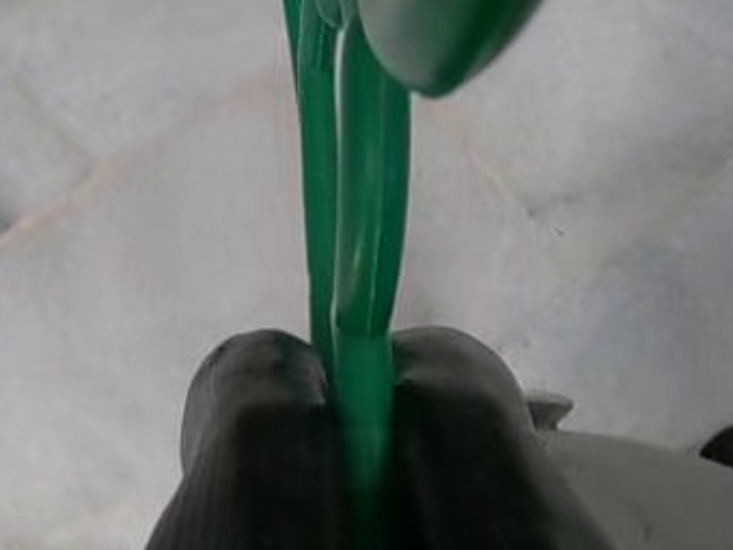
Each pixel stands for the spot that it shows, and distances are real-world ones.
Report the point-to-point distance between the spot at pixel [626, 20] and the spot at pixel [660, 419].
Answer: 29.5 cm
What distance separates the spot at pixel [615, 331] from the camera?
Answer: 66.6 cm
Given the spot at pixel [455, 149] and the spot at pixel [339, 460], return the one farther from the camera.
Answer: the spot at pixel [455, 149]
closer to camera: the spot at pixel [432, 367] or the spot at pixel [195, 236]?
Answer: the spot at pixel [432, 367]
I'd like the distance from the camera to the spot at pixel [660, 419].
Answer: 66.8 cm
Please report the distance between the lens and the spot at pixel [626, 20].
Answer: 67.3 cm
